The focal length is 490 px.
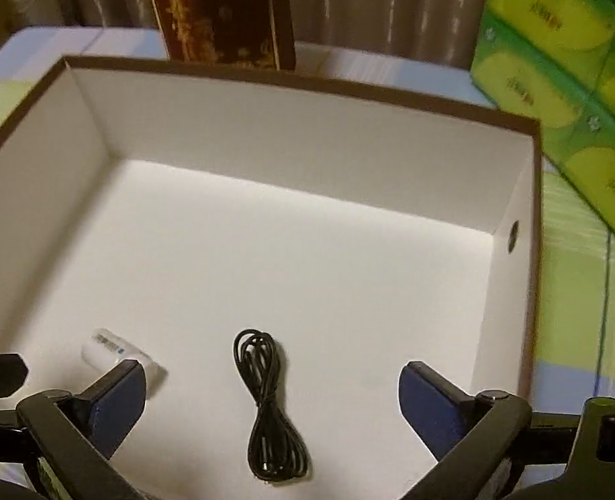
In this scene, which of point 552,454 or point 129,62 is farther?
point 129,62

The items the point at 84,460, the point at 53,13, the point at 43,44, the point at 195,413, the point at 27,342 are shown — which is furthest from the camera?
the point at 53,13

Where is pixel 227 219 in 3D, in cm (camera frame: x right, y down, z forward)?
(-5.9, -2.3, 37.1)

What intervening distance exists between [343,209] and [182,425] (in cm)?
18.9

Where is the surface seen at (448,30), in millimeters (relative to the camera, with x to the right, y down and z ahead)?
(392, -597, 1250)

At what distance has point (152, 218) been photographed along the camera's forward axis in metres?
0.376

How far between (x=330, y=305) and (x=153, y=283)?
125 millimetres

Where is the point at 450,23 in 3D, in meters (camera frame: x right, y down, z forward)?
(0.396, -0.609, 1.230)

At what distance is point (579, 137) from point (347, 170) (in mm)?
187

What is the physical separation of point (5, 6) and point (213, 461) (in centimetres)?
133.7

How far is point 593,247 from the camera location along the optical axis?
1.130 feet

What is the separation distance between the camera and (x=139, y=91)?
0.335 meters

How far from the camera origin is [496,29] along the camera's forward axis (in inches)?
14.94

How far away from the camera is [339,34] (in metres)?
1.404

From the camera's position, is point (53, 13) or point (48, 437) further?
point (53, 13)

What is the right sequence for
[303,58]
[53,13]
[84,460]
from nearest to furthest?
1. [84,460]
2. [303,58]
3. [53,13]

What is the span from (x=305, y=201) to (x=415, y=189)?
84mm

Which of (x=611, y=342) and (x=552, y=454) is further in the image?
(x=611, y=342)

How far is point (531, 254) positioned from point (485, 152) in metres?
0.087

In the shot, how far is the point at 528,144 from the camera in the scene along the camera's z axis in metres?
0.270

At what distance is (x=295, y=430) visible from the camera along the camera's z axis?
284mm

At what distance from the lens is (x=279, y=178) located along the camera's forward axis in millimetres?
372

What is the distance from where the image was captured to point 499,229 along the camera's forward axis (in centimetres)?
33.6
